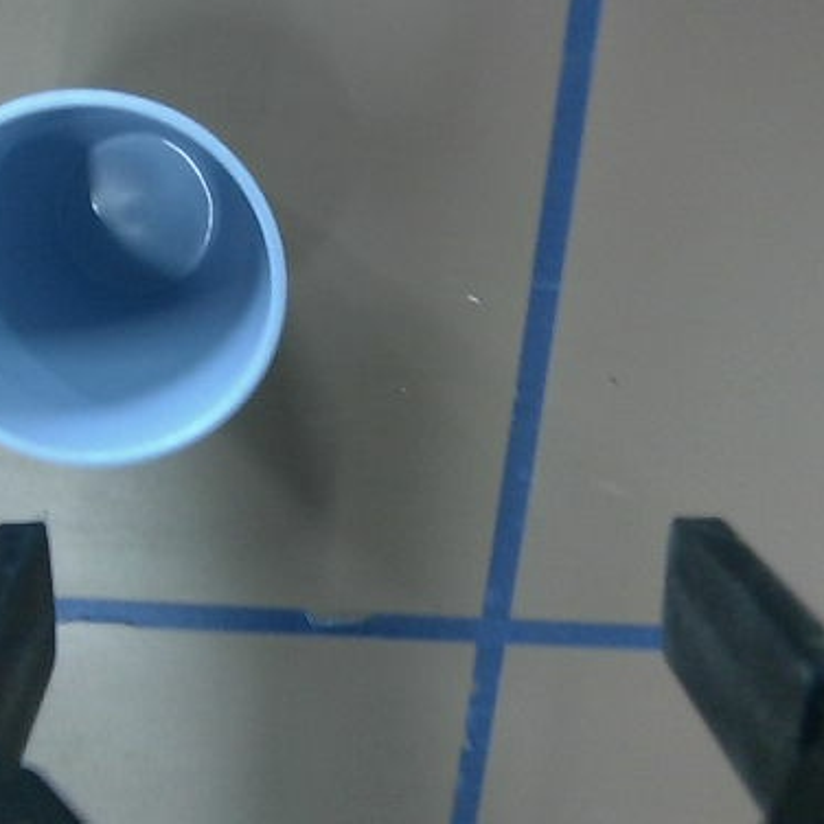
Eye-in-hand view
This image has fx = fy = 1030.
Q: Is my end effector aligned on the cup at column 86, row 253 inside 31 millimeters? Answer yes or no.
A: No.
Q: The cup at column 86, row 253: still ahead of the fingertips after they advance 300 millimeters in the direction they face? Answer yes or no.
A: No.
